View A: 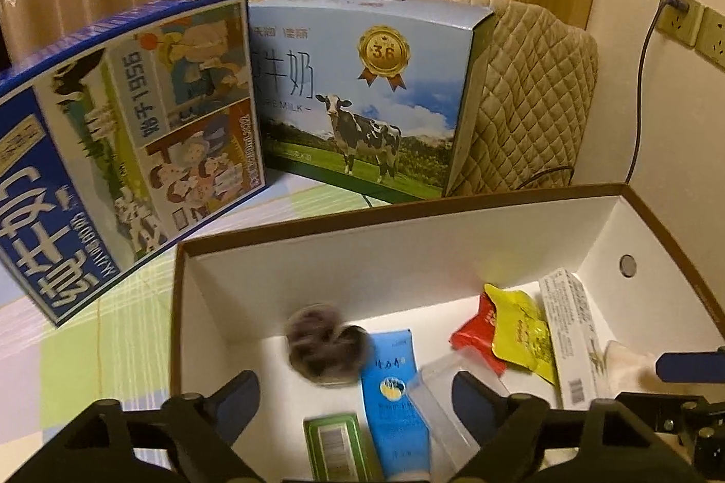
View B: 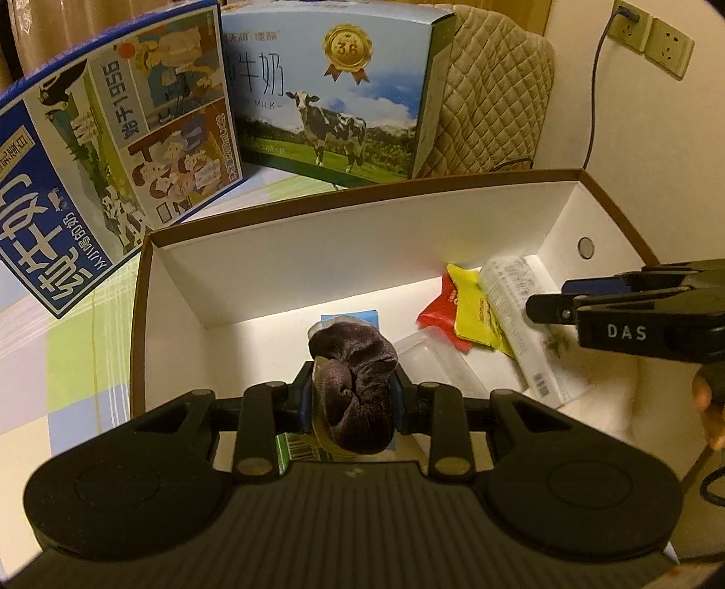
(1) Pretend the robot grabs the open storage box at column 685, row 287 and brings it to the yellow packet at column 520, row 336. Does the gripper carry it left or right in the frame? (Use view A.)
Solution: Left.
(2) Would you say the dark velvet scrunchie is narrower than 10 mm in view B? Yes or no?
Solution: No.
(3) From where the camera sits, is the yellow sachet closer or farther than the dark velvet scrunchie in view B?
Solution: Farther.
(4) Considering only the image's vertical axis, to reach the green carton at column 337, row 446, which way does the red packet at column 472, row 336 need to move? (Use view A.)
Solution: Down.
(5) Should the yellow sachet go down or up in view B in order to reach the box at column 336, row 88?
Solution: Up.
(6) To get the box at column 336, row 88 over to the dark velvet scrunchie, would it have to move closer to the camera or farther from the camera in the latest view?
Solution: Closer.
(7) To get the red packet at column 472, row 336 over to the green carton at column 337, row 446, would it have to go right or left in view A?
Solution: Left.
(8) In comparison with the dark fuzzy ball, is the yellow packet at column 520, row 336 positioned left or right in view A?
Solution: Right.
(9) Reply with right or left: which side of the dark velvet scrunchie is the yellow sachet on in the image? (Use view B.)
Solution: Right.
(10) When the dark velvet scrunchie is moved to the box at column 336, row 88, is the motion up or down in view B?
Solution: Up.
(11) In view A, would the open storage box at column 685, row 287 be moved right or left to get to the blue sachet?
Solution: Left.
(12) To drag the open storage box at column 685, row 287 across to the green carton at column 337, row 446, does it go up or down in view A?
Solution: Down.
